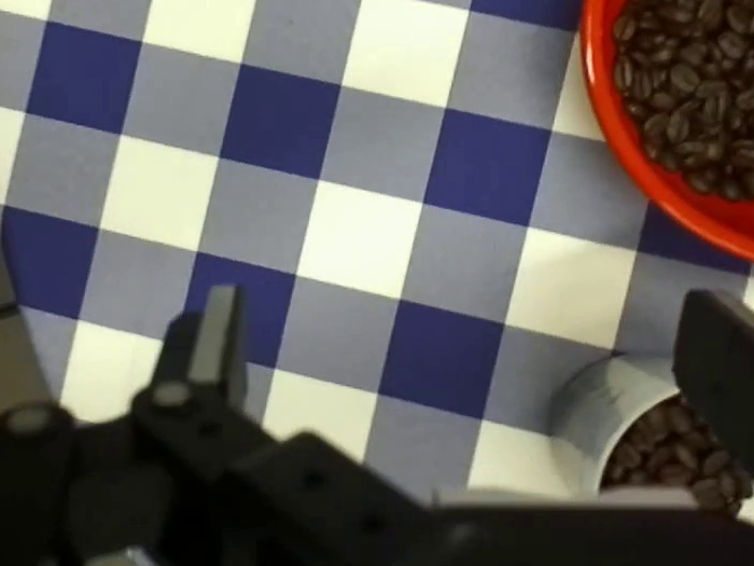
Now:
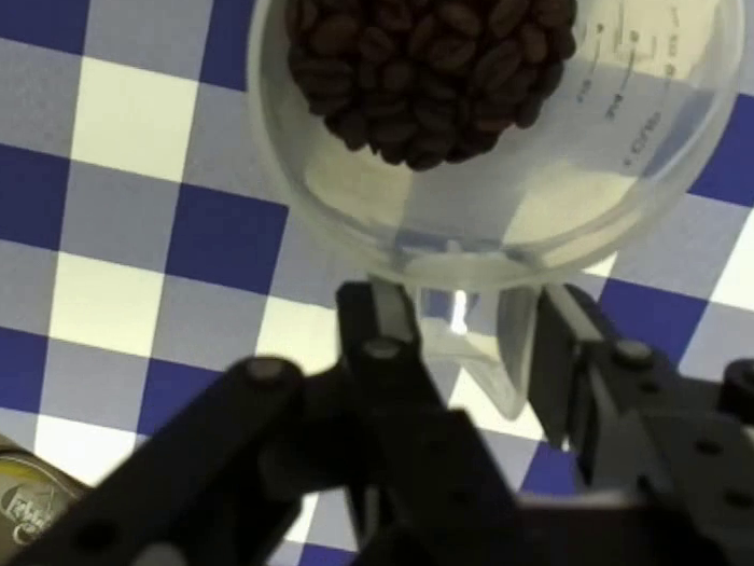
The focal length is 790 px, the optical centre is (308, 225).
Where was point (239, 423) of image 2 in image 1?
on the gripper
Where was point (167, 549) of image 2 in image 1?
on the gripper
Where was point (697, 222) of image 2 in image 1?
out of view
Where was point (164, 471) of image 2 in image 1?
on the gripper
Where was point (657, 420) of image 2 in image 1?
on the gripper
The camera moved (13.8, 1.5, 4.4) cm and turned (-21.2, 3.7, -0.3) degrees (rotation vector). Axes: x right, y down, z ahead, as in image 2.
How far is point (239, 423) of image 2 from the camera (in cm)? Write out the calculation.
In image 1: it moves with the camera, so can't triangulate
Depth by eye ≈ 10.8 cm
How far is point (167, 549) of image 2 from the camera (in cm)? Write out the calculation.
In image 1: it moves with the camera, so can't triangulate
Depth by eye ≈ 8.6 cm
